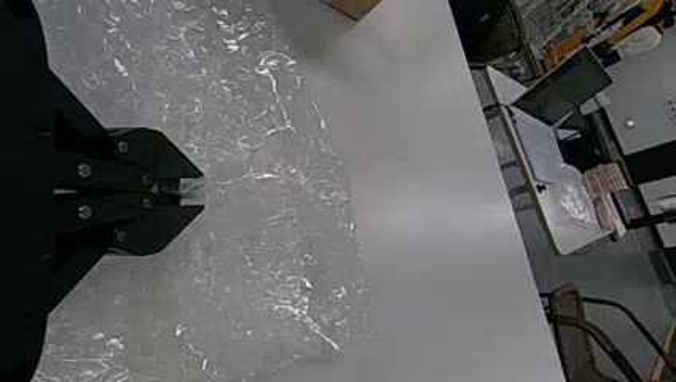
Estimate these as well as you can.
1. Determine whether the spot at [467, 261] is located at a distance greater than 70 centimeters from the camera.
no
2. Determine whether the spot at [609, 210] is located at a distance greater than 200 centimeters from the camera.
no
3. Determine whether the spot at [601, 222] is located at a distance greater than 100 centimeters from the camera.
yes
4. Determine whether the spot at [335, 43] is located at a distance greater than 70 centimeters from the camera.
no
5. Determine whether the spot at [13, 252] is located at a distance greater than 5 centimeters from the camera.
yes
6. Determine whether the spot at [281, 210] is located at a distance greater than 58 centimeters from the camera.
no
